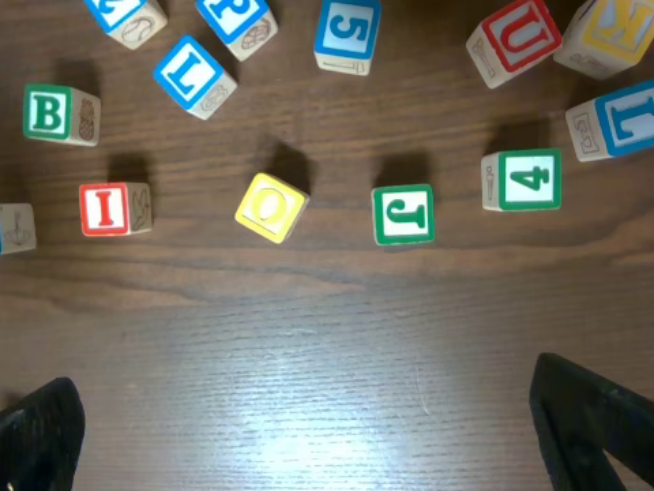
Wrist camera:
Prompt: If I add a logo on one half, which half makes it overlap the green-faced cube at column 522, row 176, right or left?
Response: right

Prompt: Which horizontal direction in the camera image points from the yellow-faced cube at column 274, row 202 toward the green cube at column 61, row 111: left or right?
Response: left

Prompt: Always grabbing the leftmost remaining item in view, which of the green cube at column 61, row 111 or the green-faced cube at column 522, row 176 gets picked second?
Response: the green-faced cube

